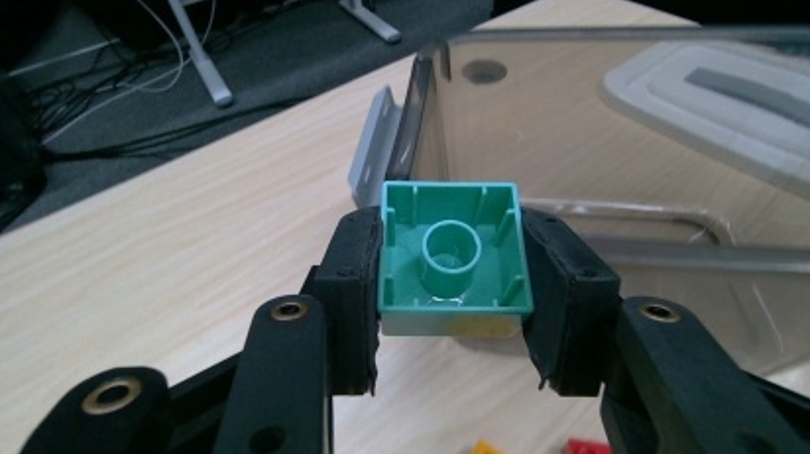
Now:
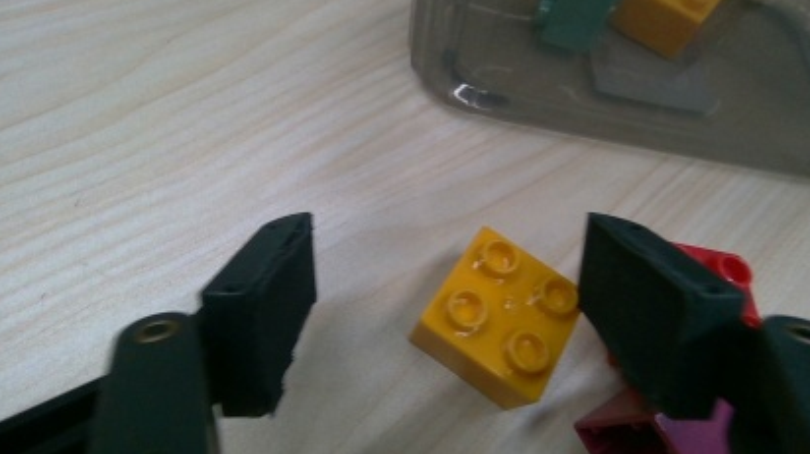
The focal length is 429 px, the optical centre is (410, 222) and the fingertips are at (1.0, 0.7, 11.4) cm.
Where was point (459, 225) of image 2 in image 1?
[472, 427]
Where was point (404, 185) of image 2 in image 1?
[441, 403]
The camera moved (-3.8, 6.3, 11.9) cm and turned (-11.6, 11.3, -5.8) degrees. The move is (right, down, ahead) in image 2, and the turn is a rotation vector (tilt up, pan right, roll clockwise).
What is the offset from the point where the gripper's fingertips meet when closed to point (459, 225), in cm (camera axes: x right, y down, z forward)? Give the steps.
Match in image 1: (472, 427)
Lens distortion: small
Without the rotation = (472, 427) rotated by (11.6, -11.3, 5.8) degrees = (370, 328)
Disparity in y = 328 - 225 = 103 px
Pixels from centre = 328 - 222 = 106 px
Depth = (focal length · move down - pixels from centre · move ahead) / disparity = (429 · 6.3 - 106 · 11.9) / 103 = (2702.7 - 1261.4) / 103 = 1441.3 / 103 = 14.0 cm
Right of the camera = (x - centre x) · depth / focal length = (459 - 410) · 14.0 / 429 = 1.6 cm
Down from the camera = (y - centre y) · depth / focal length = (225 - 222) · 14.0 / 429 = 0.1 cm
Offset = (right, down, depth) - fingertips = (1.6, 0.1, 14.0) - (1.0, 0.7, 11.4) = (0.6, -0.6, 2.6) cm
Is that point where the fingertips would close? no
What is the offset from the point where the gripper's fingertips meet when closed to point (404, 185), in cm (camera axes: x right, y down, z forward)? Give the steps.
Match in image 1: (441, 403)
Lens distortion: small
Without the rotation = (441, 403) rotated by (11.6, -11.3, 5.8) degrees = (343, 306)
Disparity in y = 306 - 185 = 121 px
Pixels from centre = 306 - 222 = 84 px
Depth = (focal length · move down - pixels from centre · move ahead) / disparity = (429 · 6.3 - 84 · 11.9) / 121 = (2702.7 - 999.6) / 121 = 1703.1 / 121 = 14.1 cm
Right of the camera = (x - centre x) · depth / focal length = (404 - 410) · 14.1 / 429 = -0.2 cm
Down from the camera = (y - centre y) · depth / focal length = (185 - 222) · 14.1 / 429 = -1.2 cm
Offset = (right, down, depth) - fingertips = (-0.2, -1.2, 14.1) - (1.0, 0.7, 11.4) = (-1.2, -1.9, 2.7) cm
Is that point where the fingertips would close? no
